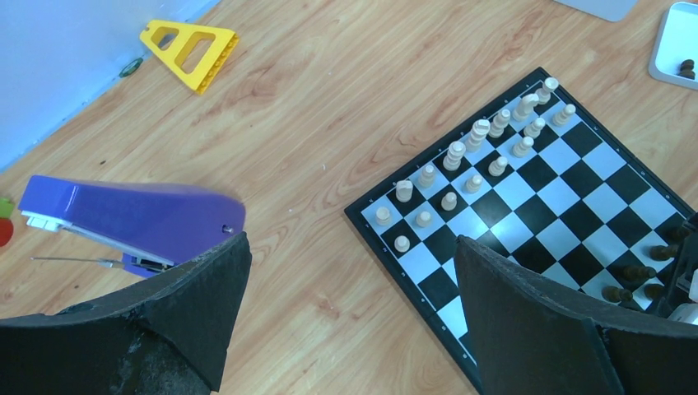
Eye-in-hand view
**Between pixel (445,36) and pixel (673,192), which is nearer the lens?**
pixel (673,192)

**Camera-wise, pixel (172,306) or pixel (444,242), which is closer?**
pixel (172,306)

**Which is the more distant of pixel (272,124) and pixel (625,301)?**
pixel (272,124)

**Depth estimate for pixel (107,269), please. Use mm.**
about 420 millimetres

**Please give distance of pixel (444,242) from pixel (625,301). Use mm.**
about 176 millimetres

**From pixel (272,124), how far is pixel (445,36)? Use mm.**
about 245 millimetres

